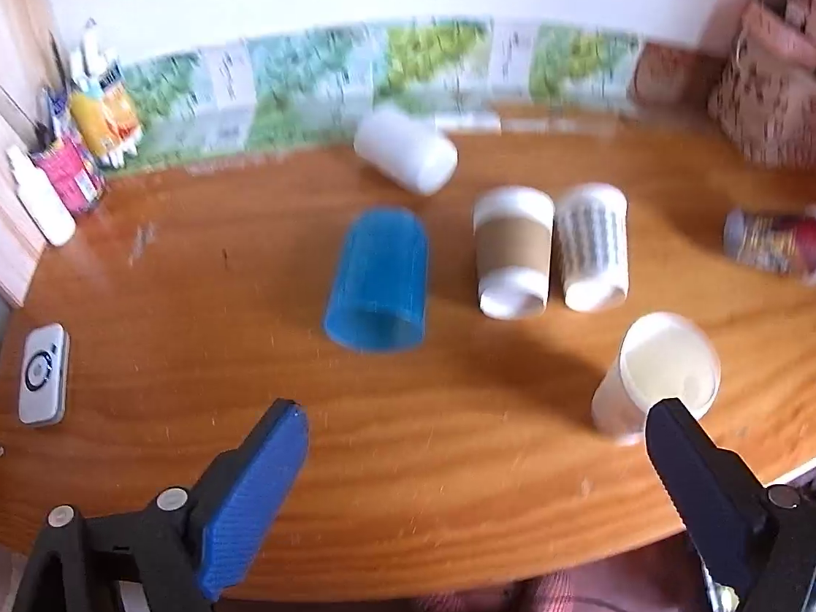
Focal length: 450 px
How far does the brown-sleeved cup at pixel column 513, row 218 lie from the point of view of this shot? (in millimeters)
around 346 mm
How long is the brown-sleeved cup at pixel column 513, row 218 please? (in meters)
around 0.106 m
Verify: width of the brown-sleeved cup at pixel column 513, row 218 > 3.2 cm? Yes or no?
yes
